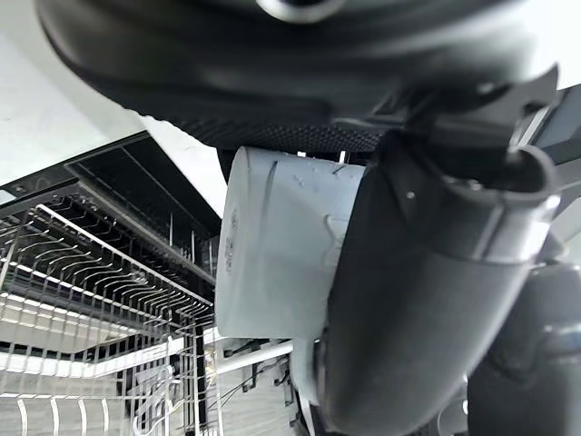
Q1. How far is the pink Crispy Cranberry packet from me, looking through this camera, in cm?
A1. Not in frame.

Q2. how much deeper in the frame is the surface at [126, 203] than the cup at [273, 253]
[cm]
A2. 24.6 centimeters.

